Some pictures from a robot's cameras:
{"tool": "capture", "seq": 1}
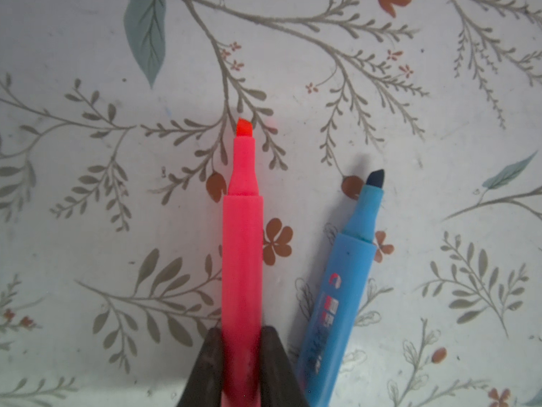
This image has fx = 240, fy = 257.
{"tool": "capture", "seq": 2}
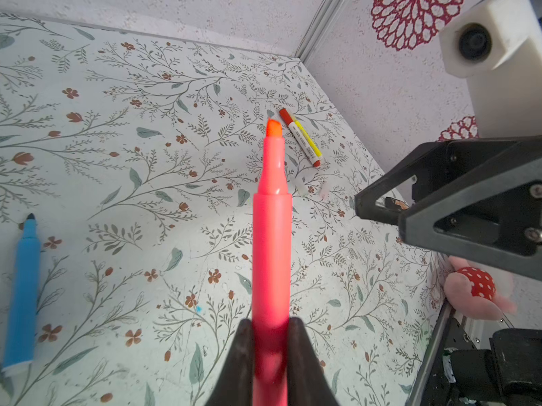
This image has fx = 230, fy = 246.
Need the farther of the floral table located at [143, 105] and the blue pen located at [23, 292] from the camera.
floral table
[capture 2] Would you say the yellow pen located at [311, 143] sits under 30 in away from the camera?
yep
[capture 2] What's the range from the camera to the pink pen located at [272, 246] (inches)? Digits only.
3.3
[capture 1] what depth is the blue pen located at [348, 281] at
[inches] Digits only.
3.7
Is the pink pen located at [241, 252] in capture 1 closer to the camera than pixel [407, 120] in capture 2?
yep
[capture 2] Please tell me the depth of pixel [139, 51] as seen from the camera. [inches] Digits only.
15.5
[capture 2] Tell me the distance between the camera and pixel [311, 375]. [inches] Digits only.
2.5
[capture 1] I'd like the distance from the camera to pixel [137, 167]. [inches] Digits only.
3.4
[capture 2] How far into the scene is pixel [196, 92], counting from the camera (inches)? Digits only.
16.3
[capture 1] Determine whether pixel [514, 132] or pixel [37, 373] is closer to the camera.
pixel [37, 373]
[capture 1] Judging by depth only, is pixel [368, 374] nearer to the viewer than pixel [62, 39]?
nope
